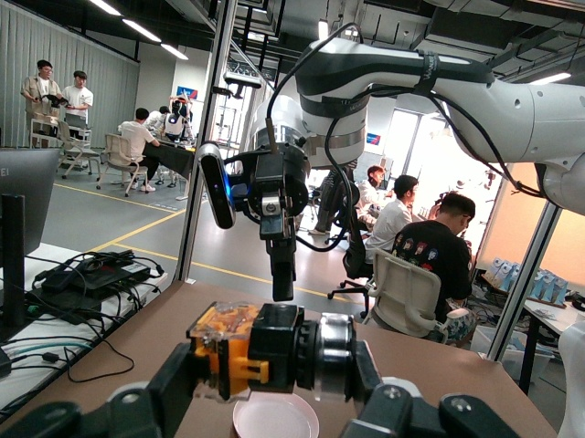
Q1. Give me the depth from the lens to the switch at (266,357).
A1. 5.2 inches.

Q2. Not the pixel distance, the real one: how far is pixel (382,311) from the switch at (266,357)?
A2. 84.0 inches.

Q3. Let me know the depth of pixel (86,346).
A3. 33.6 inches.

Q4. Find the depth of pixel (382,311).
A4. 84.2 inches.

